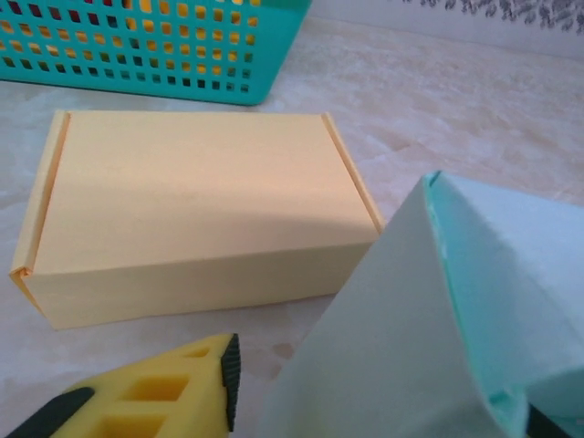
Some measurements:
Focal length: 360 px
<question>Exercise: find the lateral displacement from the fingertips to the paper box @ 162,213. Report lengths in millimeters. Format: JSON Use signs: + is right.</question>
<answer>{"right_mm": -53}</answer>
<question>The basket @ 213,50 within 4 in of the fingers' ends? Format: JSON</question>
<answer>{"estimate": false}</answer>
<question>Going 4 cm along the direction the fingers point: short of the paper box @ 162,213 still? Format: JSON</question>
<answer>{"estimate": true}</answer>
